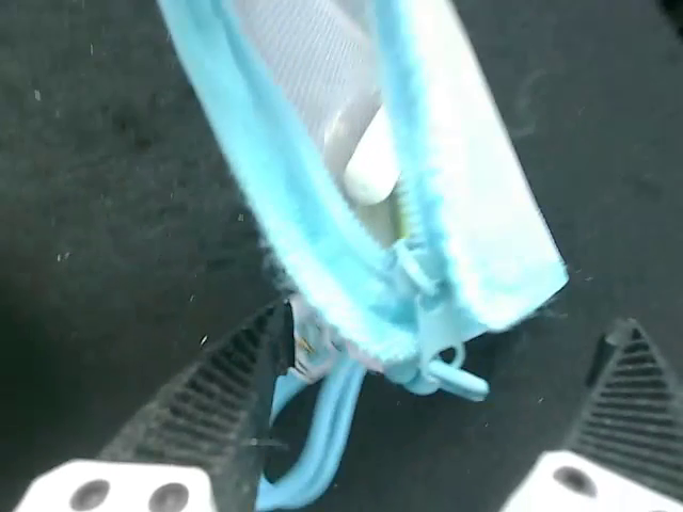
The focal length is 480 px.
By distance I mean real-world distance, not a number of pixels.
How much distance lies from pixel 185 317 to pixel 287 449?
0.071 m

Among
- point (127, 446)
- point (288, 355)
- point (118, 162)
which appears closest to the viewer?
point (127, 446)

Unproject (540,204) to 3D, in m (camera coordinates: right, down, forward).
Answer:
(0.122, -0.028, 0.288)

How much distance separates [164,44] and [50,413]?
0.572ft

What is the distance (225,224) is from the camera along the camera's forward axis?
224 mm

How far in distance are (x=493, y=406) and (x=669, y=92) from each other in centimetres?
28.3

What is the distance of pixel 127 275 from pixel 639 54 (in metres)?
0.382

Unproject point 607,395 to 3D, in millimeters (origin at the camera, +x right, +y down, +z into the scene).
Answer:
(50, 27, 90)

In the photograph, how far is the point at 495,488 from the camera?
23.0 cm

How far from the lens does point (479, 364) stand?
0.808ft

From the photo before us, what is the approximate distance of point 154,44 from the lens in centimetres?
23.8

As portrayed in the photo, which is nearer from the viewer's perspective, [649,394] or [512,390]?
[649,394]

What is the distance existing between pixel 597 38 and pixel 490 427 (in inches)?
11.22

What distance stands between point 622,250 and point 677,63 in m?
0.184

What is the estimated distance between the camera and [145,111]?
22.7cm

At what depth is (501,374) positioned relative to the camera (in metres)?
0.248

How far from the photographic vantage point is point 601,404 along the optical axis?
88 mm

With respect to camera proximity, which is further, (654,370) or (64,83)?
(64,83)

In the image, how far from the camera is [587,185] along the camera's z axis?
0.304 m

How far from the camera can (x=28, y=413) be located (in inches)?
7.05

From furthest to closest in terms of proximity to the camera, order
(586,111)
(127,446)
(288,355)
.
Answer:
(586,111)
(288,355)
(127,446)

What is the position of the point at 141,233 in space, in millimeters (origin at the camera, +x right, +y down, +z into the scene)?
(-84, -8, 211)

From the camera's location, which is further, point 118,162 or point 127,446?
point 118,162
